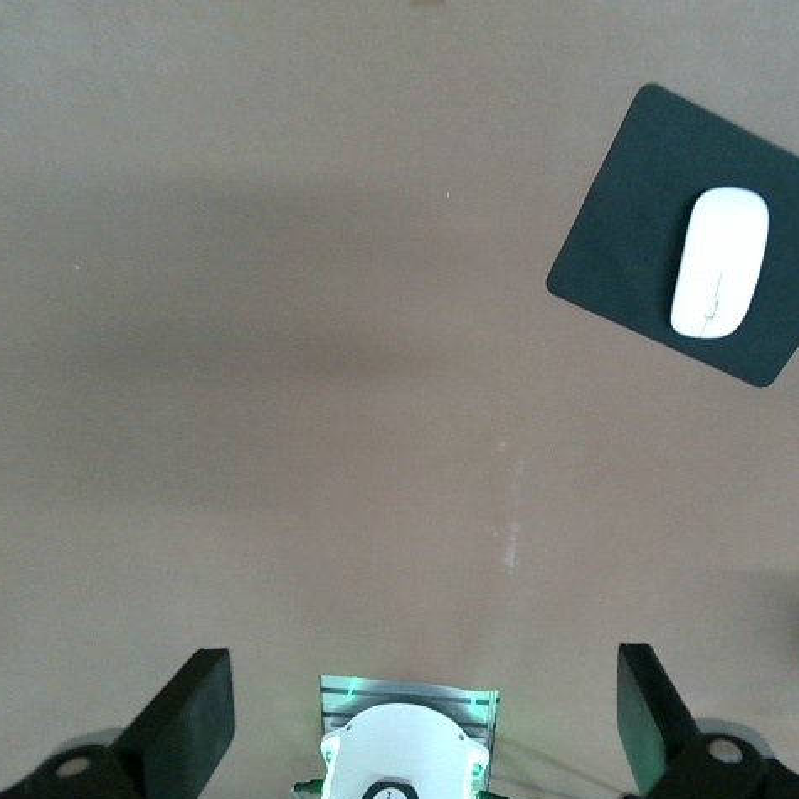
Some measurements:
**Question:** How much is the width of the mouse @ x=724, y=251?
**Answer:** 5.9 cm

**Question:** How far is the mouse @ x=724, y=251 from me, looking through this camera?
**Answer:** 47.8 cm

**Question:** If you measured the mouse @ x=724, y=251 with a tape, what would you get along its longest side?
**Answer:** 11.3 cm

